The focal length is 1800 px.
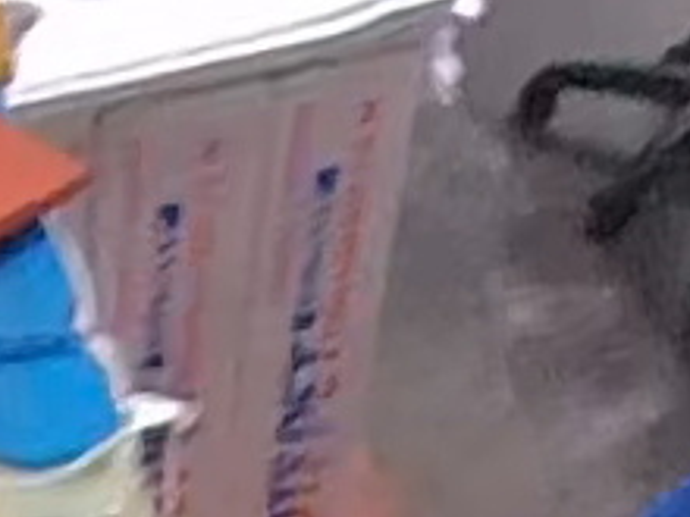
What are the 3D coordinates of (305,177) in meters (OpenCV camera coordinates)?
(-0.035, -0.072, 1.580)

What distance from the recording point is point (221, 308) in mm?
1631

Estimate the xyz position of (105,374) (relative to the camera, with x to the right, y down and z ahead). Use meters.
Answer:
(-0.068, 0.033, 0.508)

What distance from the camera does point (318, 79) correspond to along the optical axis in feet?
4.944

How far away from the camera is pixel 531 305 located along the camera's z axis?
2.481 meters

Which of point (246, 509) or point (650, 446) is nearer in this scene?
point (246, 509)

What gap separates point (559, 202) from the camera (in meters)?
2.627

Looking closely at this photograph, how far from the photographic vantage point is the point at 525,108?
9.324 feet

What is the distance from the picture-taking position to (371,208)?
1645 mm

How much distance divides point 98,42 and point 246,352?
0.396 meters

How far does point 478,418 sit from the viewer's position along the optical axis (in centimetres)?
204.8

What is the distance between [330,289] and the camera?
5.527ft

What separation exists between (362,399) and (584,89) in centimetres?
118.5

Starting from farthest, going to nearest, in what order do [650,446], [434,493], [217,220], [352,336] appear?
[650,446], [434,493], [352,336], [217,220]

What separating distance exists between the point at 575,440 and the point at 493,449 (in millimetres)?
156

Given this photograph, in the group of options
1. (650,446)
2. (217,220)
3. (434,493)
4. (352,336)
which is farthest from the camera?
(650,446)

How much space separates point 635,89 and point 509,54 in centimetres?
20.3

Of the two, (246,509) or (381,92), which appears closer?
(381,92)

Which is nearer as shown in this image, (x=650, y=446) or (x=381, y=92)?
(x=381, y=92)

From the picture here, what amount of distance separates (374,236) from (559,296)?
0.898 meters

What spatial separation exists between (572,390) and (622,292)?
1.391 feet

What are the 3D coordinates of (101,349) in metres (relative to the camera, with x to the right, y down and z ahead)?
(-0.069, 0.026, 0.511)

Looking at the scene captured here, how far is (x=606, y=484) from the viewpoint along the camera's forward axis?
7.052ft
